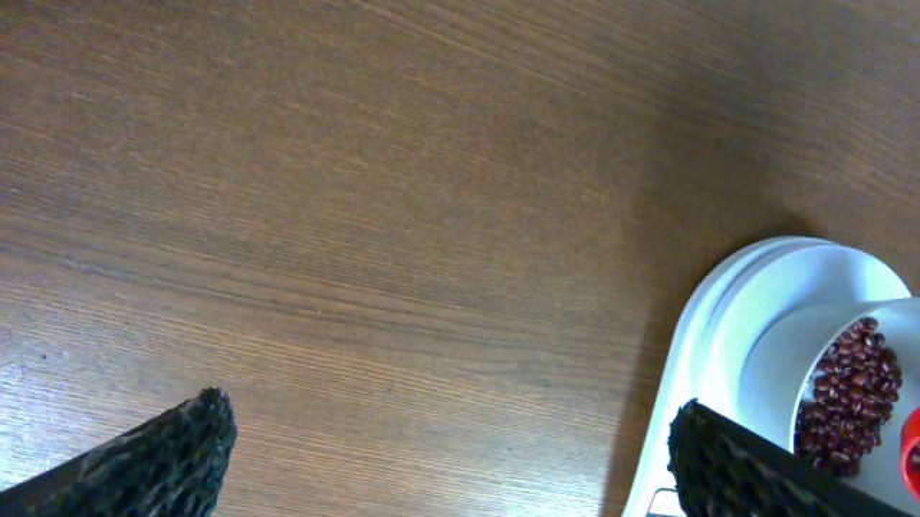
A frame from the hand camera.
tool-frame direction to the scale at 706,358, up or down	down
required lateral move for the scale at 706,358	right
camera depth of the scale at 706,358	25 cm
